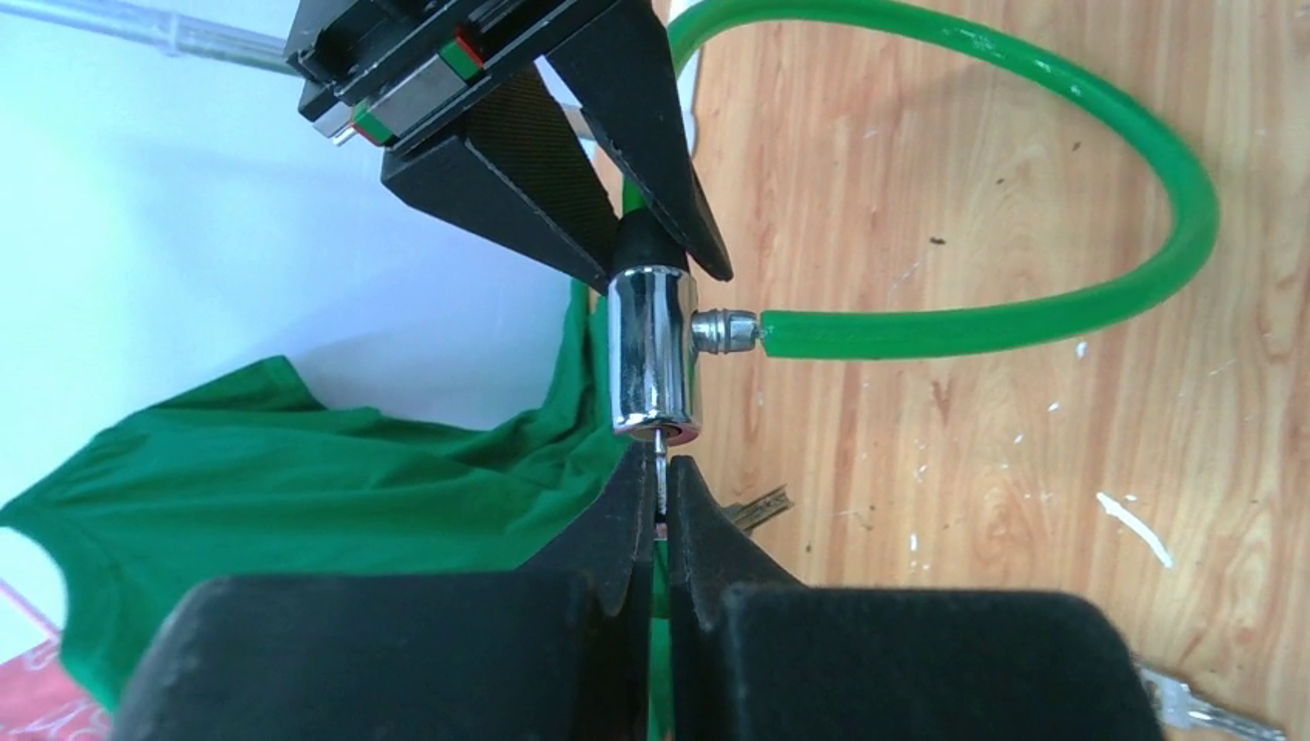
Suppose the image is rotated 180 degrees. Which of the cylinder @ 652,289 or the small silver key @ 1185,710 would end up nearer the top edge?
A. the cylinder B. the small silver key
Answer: B.
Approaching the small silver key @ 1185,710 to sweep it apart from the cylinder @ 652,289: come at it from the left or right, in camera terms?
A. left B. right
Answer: A.
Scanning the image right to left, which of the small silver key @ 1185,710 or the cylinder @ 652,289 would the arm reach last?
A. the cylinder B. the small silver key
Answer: A.
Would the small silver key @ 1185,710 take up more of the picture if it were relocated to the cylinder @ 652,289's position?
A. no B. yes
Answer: B.
